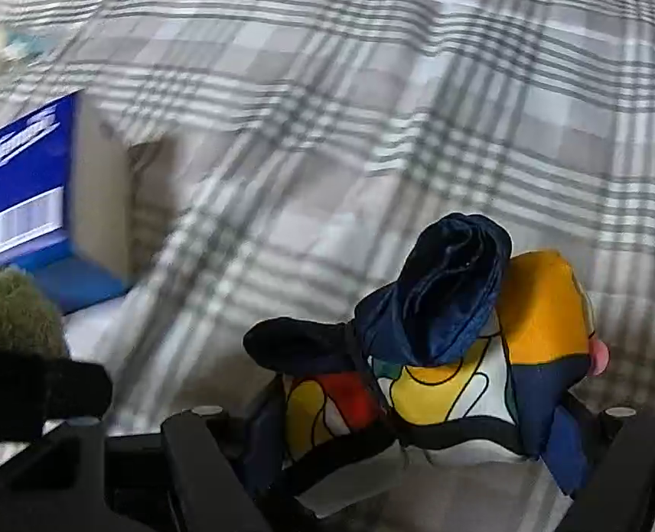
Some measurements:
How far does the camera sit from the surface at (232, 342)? I'd say 23.7 cm.
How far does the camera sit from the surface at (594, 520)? I'd say 5.9 cm.
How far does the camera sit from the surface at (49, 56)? I'd say 37.8 cm.
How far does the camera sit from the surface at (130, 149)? I'd say 29.9 cm.
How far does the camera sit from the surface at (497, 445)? I'd say 11.1 cm.
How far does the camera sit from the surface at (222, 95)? I'd say 30.2 cm.
